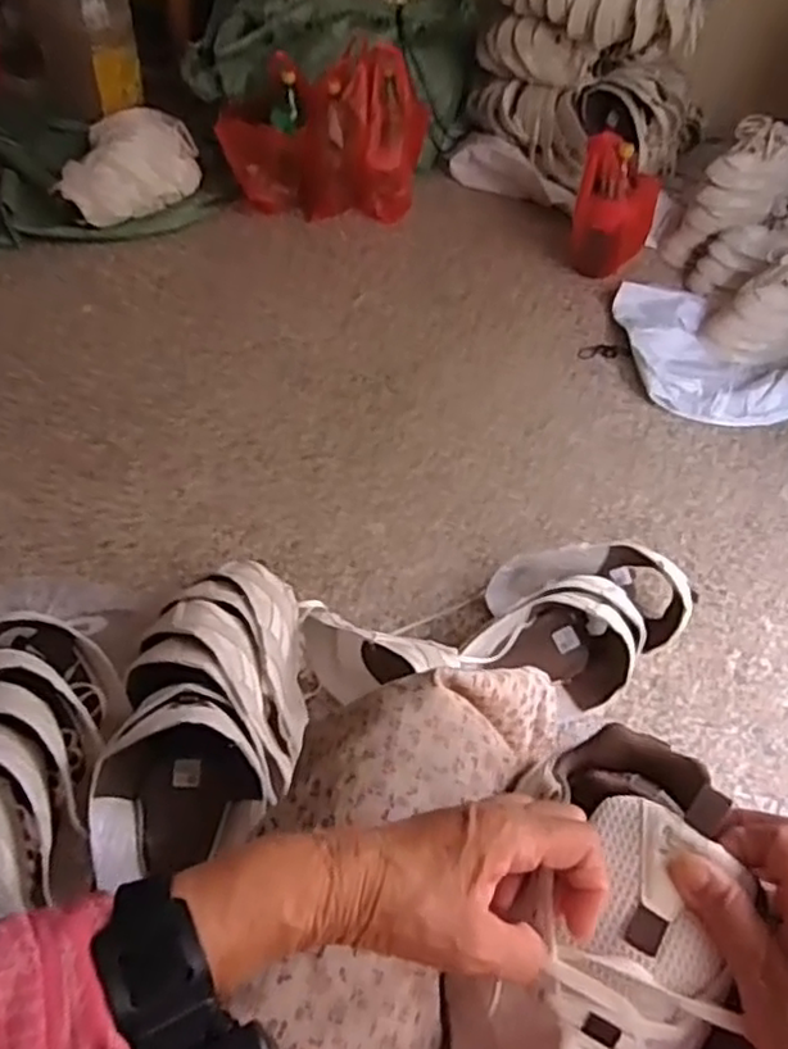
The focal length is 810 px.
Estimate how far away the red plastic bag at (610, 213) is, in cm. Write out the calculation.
Edge pixels: (619, 135), (588, 278)
True span ~ 27.0 cm
Apparent span = sqrt((619 - 588)**2 + (278 - 135)**2) = 146 px
Depth = focal length * true span / apparent span = 810 * 27.0 / 146 = 149.8 cm
